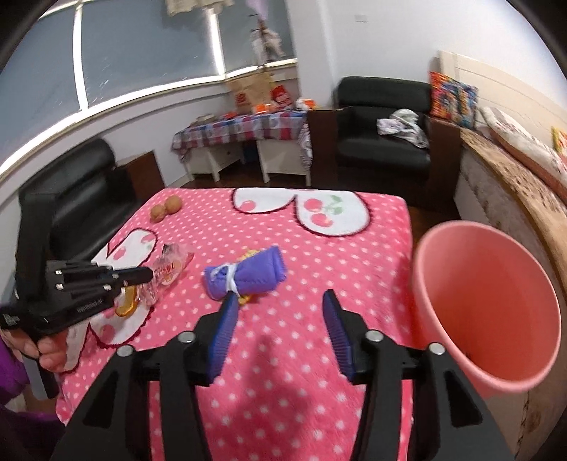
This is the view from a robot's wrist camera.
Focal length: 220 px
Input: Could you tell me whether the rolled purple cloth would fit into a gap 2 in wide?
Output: Yep
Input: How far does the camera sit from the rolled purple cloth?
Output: 7.9 in
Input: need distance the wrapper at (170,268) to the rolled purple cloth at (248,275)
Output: 3.9 in
